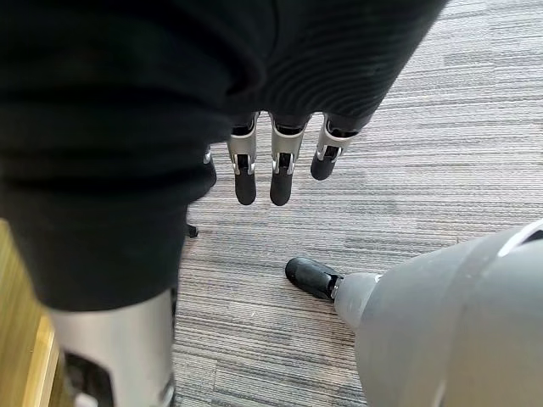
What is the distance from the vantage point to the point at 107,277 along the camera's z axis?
4.9 cm

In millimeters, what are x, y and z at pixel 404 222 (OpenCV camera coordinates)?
(282, 20, 518)

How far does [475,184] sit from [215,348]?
63.1 centimetres

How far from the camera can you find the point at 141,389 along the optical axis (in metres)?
0.059

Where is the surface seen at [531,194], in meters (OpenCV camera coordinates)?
(0.490, -0.033, 0.464)

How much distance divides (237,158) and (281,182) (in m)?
0.037

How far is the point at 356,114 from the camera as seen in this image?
0.080 meters

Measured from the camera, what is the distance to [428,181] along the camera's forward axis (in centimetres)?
52.2

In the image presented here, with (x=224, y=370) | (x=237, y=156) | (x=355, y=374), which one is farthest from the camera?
(x=224, y=370)

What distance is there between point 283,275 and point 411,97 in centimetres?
48.5

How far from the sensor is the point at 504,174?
1.591 feet

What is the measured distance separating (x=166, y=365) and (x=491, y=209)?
0.611 m

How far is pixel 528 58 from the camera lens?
1.690ft

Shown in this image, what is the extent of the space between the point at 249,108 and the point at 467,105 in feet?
2.161

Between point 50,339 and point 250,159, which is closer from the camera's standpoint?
point 250,159

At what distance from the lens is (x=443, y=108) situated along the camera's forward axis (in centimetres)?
54.5

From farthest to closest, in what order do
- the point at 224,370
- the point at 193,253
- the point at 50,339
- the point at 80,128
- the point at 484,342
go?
the point at 193,253, the point at 224,370, the point at 50,339, the point at 484,342, the point at 80,128

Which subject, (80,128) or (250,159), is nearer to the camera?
(80,128)

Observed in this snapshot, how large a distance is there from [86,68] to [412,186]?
0.594 m

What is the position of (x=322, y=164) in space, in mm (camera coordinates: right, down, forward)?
(35, -29, 152)

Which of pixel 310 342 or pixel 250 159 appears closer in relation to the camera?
pixel 250 159

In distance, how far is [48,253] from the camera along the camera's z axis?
0.148 feet

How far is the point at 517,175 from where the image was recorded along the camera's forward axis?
47.7 cm
